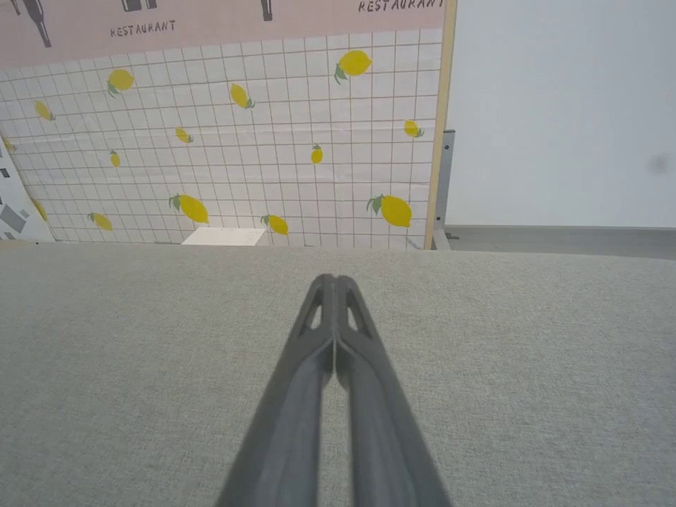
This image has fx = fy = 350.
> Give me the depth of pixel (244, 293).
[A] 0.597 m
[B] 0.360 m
B
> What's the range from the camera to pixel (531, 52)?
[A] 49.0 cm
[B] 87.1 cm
B
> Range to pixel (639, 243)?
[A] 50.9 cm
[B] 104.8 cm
B
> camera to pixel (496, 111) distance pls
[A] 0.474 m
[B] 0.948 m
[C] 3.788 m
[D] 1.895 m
B
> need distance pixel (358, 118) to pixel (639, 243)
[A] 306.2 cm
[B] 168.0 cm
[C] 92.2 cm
C
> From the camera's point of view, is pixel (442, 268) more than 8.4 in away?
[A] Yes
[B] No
A
